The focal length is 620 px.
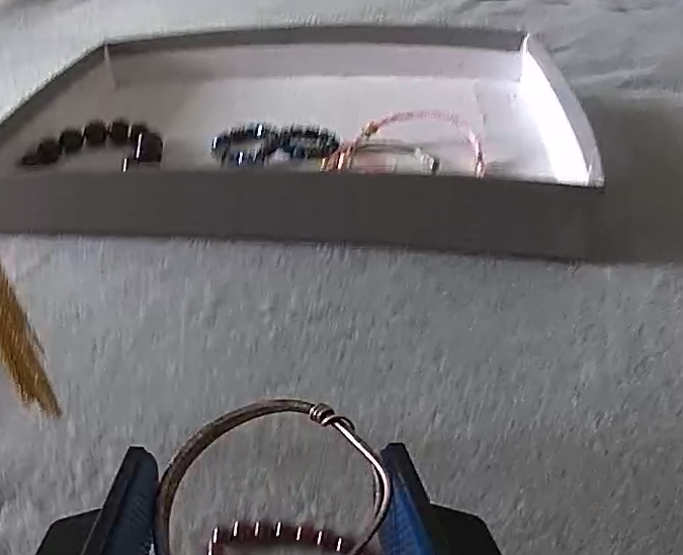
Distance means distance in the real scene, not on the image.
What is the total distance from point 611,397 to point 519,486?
1.97 inches

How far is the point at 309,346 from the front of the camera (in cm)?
21.3

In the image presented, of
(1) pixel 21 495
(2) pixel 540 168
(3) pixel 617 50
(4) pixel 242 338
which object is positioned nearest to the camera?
(1) pixel 21 495

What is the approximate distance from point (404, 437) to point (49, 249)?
0.596ft

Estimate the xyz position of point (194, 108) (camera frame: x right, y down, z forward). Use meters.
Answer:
(-0.089, -0.106, 0.372)

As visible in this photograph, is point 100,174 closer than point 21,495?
No

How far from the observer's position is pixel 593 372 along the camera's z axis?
20.1 cm

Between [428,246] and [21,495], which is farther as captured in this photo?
[428,246]

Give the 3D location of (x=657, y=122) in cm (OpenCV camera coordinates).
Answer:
(20.9, -10.3, 36.4)

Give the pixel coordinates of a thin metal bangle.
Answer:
[269,500]

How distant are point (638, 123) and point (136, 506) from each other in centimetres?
37.5

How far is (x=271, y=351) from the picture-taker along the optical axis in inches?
8.30

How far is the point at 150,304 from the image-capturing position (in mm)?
231

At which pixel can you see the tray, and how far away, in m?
[269, 227], 0.253 m

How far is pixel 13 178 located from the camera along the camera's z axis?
248mm

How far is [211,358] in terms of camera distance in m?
0.209

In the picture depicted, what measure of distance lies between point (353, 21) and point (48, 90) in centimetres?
27.5

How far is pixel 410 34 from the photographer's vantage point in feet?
1.243

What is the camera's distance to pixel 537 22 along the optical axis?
0.514m
